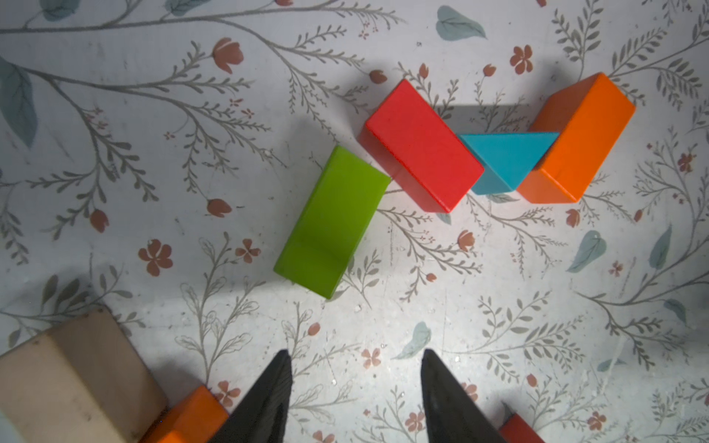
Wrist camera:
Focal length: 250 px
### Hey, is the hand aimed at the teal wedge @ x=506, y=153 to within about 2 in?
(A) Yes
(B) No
B

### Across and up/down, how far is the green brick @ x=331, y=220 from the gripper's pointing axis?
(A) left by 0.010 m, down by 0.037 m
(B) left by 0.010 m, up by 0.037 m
B

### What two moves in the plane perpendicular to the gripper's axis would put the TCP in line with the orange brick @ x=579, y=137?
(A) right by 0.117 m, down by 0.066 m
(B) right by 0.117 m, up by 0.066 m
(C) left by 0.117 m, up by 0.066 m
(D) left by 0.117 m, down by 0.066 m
B

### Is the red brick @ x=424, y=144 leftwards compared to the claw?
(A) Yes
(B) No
B

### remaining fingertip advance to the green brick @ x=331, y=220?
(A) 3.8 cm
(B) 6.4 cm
A

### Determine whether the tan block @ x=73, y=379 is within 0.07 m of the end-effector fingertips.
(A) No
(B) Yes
A

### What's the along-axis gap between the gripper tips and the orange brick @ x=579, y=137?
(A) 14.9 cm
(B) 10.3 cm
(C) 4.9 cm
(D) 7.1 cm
D

